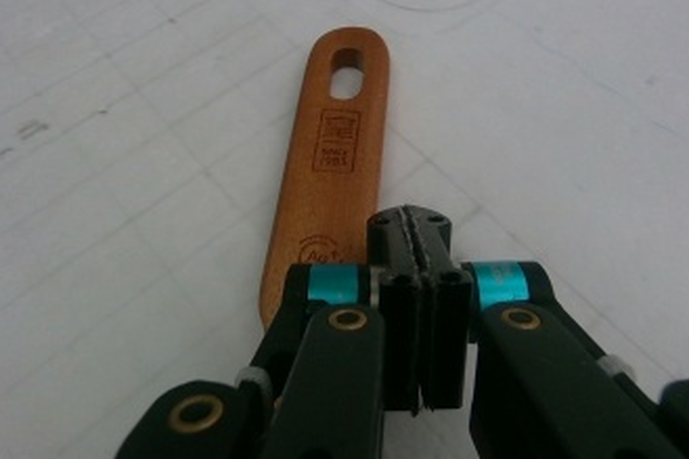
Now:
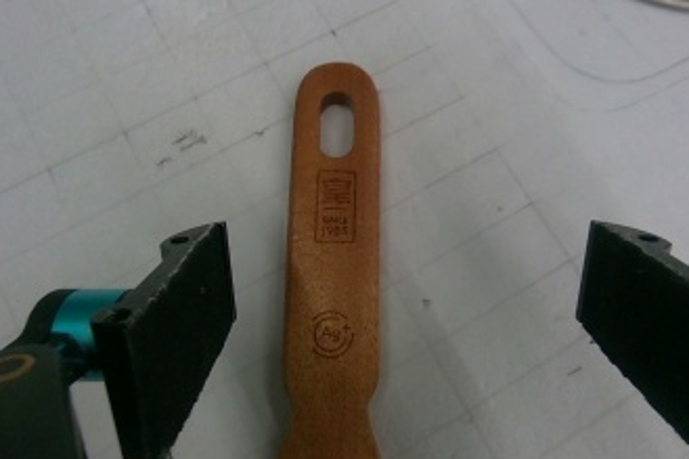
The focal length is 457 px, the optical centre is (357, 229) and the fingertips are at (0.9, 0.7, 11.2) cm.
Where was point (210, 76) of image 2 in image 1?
[53, 74]
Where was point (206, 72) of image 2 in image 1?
[49, 72]
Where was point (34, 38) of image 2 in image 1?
out of view
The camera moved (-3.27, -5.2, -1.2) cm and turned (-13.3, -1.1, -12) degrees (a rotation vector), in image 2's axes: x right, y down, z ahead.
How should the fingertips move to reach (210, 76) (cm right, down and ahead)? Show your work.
Same point in image 1: (53, 74)
Lens distortion: small
With the camera's turn undone = (53, 74) rotated by (13.3, 1.1, 12) degrees = (81, -123)
Shift in y = -123 - 76 = -199 px
Pixels from centre = -123 - 229 = -352 px
Depth = (focal length · move down - pixels from centre · move ahead) / shift = (457 · (-5.2) - (-352) · (-1.2)) / (-199) = (-2376.4 - 422.4) / (-199) = -2798.8 / (-199) = 14.1 cm
Right of the camera = (x - centre x) · depth / focal length = (210 - 357) · 14.1 / 457 = -4.5 cm
Down from the camera = (y - centre y) · depth / focal length = (76 - 229) · 14.1 / 457 = -4.7 cm
Offset = (right, down, depth) - fingertips = (-4.5, -4.7, 14.1) - (0.9, 0.7, 11.2) = (-5.4, -5.4, 2.9) cm
If I closed now, would that point be between the fingertips? no
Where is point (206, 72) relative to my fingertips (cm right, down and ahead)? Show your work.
Same point in image 1: (49, 72)
Lens distortion: small
With the camera's turn undone = (49, 72) rotated by (13.3, 1.1, 12) degrees = (77, -127)
Shift in y = -127 - 72 = -199 px
Pixels from centre = -127 - 229 = -356 px
Depth = (focal length · move down - pixels from centre · move ahead) / shift = (457 · (-5.2) - (-356) · (-1.2)) / (-199) = (-2376.4 - 427.2) / (-199) = -2803.6 / (-199) = 14.1 cm
Right of the camera = (x - centre x) · depth / focal length = (206 - 357) · 14.1 / 457 = -4.7 cm
Down from the camera = (y - centre y) · depth / focal length = (72 - 229) · 14.1 / 457 = -4.8 cm
Offset = (right, down, depth) - fingertips = (-4.7, -4.8, 14.1) - (0.9, 0.7, 11.2) = (-5.6, -5.5, 2.9) cm
If I closed now, would that point be between the fingertips? no
